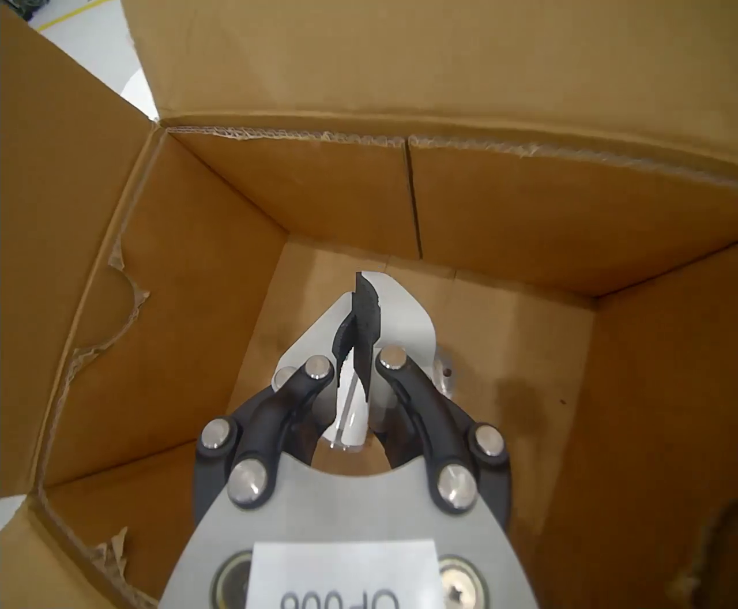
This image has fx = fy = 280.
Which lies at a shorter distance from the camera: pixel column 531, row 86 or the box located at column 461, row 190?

Pixel column 531, row 86

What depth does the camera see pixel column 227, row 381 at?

26.9 cm

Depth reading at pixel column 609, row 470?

14.6 cm

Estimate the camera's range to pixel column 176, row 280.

19.7 cm

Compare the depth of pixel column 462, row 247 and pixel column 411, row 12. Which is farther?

Pixel column 462, row 247

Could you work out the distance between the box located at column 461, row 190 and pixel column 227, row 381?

26.2 cm

